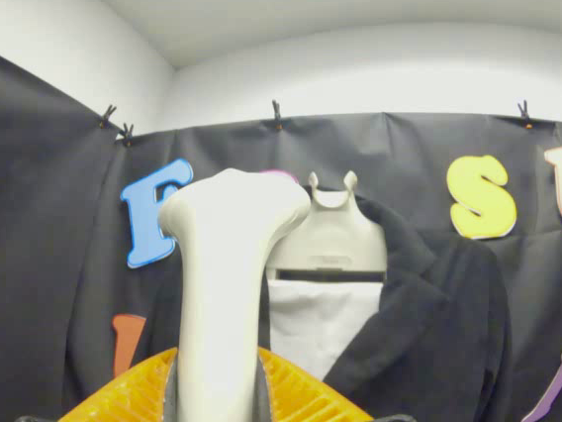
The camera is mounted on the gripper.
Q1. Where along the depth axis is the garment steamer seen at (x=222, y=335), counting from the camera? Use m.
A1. 0.116 meters.

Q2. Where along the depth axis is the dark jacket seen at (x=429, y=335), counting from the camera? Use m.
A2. 0.237 meters.

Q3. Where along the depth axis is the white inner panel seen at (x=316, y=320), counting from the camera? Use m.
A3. 0.292 meters.

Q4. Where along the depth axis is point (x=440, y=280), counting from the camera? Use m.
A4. 0.263 meters.

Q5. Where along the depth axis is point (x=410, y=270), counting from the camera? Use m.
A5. 0.279 meters.

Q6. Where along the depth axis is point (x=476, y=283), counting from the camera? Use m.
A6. 0.263 meters.

